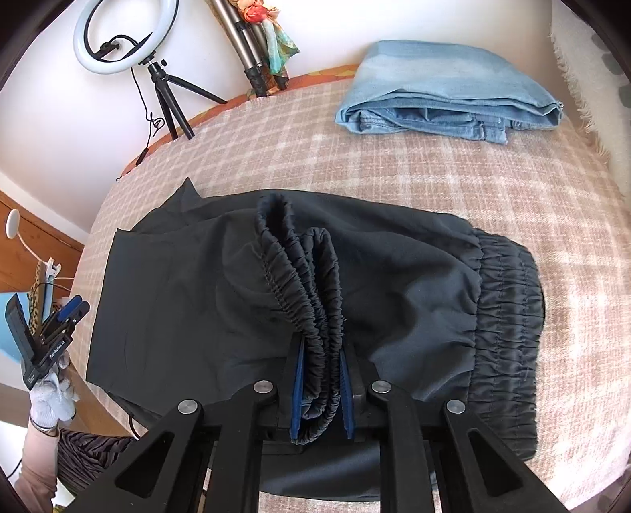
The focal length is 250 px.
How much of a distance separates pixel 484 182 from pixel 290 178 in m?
0.20

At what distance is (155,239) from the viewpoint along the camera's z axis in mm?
273

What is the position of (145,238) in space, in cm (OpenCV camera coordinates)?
(-23.6, -3.0, 28.3)

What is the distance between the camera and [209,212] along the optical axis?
0.25 metres

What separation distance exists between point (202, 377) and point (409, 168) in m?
0.27

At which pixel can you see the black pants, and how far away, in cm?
[186, 301], 21.1 cm

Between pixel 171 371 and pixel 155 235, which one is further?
pixel 155 235

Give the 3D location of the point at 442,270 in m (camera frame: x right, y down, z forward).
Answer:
(0.073, 0.007, 0.128)

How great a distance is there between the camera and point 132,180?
0.48 meters

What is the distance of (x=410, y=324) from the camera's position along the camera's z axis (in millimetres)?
124

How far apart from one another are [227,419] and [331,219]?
13.8 cm

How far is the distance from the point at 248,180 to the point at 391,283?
216mm

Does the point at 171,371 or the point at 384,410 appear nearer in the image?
the point at 384,410

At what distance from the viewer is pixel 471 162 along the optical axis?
0.644 ft

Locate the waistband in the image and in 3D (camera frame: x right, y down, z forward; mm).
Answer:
[507, 318], at (111, 33, 107)

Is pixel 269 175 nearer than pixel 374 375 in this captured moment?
No

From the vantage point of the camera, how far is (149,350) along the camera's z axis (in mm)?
210

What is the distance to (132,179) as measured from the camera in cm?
48.9

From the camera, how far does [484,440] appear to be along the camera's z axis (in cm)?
4.3
